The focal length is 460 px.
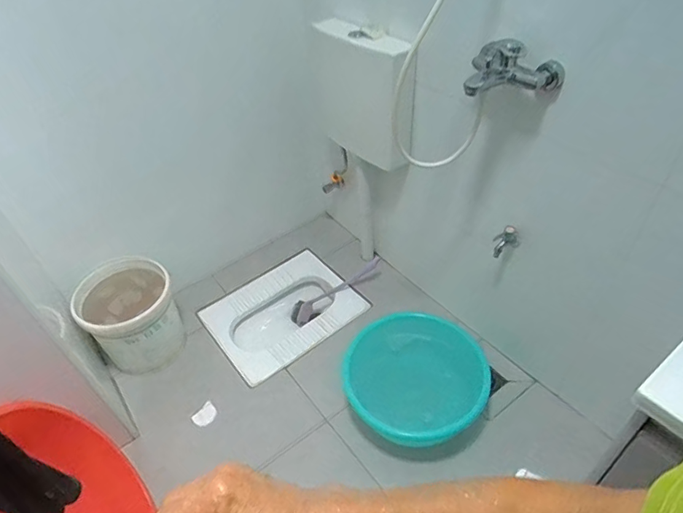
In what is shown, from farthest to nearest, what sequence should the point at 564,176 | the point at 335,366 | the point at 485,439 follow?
1. the point at 335,366
2. the point at 485,439
3. the point at 564,176

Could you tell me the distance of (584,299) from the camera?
4.318ft

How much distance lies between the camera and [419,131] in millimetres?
1303

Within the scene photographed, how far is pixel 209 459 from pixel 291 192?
1.122m

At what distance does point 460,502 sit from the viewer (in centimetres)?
34.9

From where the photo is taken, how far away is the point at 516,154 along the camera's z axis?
110.3 cm

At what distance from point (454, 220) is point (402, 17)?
0.598m

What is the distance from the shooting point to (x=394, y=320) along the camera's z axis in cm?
149.0

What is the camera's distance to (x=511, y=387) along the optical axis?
149.6 centimetres

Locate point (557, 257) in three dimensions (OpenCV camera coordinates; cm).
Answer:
(60.3, 0.3, 128.8)

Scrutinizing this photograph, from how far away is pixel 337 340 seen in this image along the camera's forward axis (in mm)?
1754

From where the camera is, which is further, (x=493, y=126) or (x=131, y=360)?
(x=131, y=360)

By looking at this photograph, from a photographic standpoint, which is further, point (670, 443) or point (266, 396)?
point (266, 396)

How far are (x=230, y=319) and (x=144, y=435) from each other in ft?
1.658

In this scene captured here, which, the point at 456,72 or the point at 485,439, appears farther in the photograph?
the point at 485,439

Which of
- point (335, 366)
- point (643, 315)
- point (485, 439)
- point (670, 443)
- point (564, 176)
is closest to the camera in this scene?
point (670, 443)

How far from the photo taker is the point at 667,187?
79.9 cm

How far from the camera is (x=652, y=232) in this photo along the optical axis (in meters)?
0.959

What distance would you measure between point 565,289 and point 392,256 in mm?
653

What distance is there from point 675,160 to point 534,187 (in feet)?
1.455

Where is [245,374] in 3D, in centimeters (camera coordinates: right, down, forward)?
(-33.2, 40.7, 159.5)

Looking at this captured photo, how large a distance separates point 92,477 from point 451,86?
135.9 centimetres

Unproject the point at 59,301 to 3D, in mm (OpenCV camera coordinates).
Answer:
(-923, 146, 1511)
